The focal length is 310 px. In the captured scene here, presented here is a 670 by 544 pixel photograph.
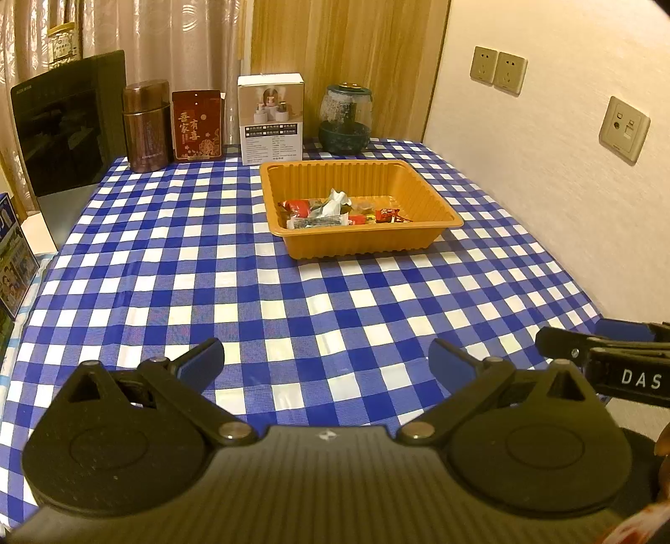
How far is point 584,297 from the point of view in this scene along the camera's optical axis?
0.408m

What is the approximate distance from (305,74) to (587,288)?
0.764m

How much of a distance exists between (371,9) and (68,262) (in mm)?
824

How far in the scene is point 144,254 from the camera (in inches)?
15.54

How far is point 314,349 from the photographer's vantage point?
1.049 feet

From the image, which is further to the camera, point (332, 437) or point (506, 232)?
point (506, 232)

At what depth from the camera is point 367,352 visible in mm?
320

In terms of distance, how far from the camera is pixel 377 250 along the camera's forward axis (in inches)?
17.45

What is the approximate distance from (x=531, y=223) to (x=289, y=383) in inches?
21.93

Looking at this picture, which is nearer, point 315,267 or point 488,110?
point 315,267

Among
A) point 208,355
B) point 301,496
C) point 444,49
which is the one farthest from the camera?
point 444,49

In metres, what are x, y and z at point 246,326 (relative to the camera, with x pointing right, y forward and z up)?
(-0.089, 0.332, -0.068)

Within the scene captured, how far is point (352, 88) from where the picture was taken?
2.037ft

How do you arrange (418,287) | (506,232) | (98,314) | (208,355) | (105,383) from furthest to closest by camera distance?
1. (506,232)
2. (418,287)
3. (98,314)
4. (208,355)
5. (105,383)

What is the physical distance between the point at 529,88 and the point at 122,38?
5.401ft

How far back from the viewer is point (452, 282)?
1.362 ft

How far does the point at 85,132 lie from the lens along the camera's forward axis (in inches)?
24.65

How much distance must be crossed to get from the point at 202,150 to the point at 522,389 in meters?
0.699

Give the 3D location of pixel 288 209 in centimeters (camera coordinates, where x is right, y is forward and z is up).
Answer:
(-6.0, 48.0, 8.6)

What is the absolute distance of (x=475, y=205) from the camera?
0.600 metres

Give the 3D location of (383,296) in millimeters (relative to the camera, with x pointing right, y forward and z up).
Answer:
(71, 385, -40)

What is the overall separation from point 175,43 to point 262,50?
0.957 meters

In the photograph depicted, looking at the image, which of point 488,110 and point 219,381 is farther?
point 488,110
